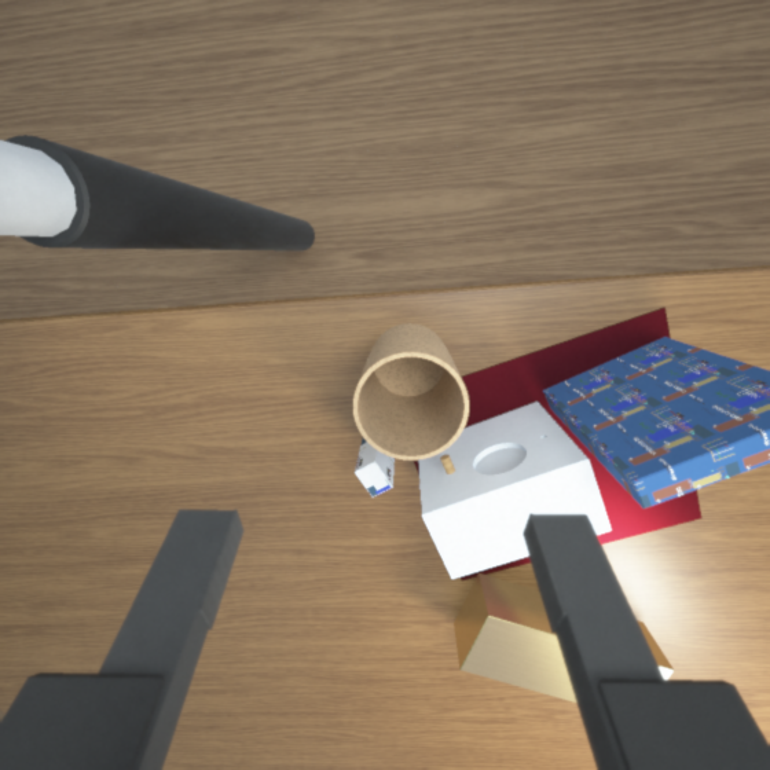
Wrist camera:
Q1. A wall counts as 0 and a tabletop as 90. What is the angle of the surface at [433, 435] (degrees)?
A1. About 0°.

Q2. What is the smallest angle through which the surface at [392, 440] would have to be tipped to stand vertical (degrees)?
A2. About 0°.

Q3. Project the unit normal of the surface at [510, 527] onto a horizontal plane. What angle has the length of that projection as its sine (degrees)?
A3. About 0°.

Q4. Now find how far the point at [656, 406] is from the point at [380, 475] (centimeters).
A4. About 22.0 cm.

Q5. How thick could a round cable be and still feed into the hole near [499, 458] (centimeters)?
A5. About 4.6 cm.

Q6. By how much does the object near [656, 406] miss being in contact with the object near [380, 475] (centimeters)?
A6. About 16.1 cm.

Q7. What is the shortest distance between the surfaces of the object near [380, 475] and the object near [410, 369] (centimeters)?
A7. About 3.4 cm.

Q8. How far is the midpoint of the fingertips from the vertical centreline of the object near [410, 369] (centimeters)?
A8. About 3.9 cm.

